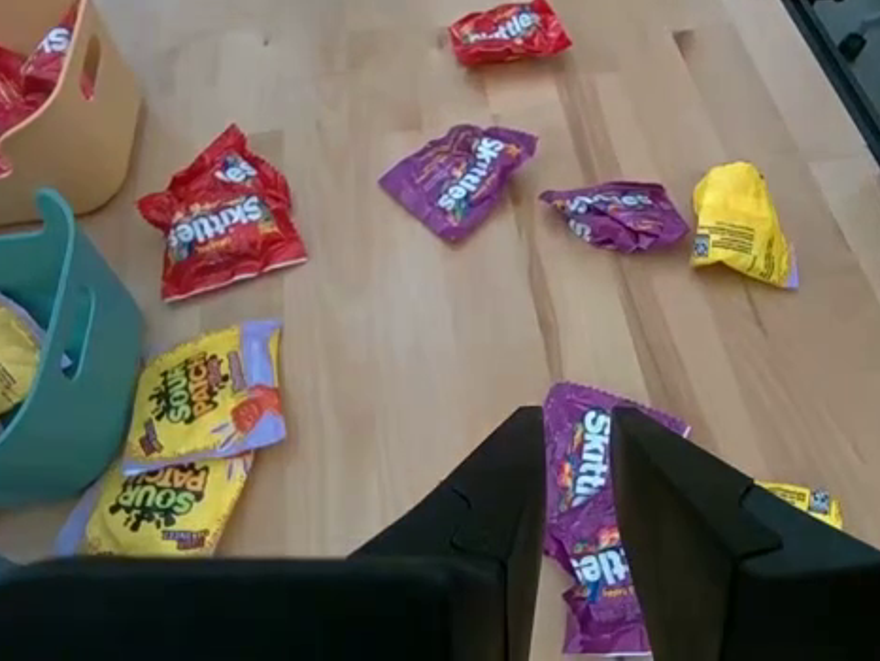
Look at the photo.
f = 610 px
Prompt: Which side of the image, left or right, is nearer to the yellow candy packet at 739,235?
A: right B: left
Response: A: right

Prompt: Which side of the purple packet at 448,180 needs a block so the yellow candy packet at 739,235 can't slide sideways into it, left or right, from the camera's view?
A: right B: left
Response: A: right

